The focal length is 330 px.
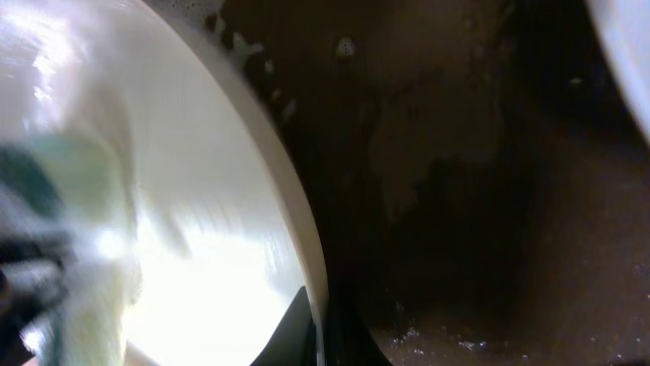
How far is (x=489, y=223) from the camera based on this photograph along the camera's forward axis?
6.9 cm

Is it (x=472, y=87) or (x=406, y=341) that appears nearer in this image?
(x=472, y=87)

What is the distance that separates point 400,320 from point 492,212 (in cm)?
3.8

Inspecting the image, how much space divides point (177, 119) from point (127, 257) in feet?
0.24

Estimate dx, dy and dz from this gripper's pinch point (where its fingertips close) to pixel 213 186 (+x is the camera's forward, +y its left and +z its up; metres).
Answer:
(0.010, 0.034, 0.033)

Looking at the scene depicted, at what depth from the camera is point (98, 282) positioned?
5.59 inches

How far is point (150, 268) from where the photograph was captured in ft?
0.45

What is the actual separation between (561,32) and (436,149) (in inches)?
1.13

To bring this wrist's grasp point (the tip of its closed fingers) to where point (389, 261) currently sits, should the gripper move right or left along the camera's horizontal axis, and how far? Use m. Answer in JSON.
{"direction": "right", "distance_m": 0.017}

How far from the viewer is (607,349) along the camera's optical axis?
2.50 inches

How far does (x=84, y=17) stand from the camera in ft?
0.35

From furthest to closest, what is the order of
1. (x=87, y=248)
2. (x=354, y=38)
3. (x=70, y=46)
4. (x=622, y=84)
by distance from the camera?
1. (x=87, y=248)
2. (x=70, y=46)
3. (x=354, y=38)
4. (x=622, y=84)

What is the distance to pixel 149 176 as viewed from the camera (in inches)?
4.64

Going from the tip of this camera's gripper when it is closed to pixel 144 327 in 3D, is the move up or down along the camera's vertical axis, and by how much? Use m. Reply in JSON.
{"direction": "down", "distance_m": 0.033}

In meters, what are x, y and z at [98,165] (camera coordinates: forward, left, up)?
(0.125, 0.086, 0.006)

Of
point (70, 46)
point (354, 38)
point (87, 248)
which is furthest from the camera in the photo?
point (87, 248)

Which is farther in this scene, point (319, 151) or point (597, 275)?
point (319, 151)

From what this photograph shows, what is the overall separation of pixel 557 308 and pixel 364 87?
0.06 m

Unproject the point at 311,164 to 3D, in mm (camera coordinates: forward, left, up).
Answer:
(88, 3, 5)

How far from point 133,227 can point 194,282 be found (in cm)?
3.4

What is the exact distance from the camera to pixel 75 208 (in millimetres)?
131

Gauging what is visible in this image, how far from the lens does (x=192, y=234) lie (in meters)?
0.12

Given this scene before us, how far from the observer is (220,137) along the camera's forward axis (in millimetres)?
98

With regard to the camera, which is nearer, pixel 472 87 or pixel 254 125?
pixel 472 87

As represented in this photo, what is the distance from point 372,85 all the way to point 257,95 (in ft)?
0.11

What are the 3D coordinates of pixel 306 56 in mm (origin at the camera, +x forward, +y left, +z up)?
(81, 4, 31)

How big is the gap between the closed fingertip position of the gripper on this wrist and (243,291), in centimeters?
3.2
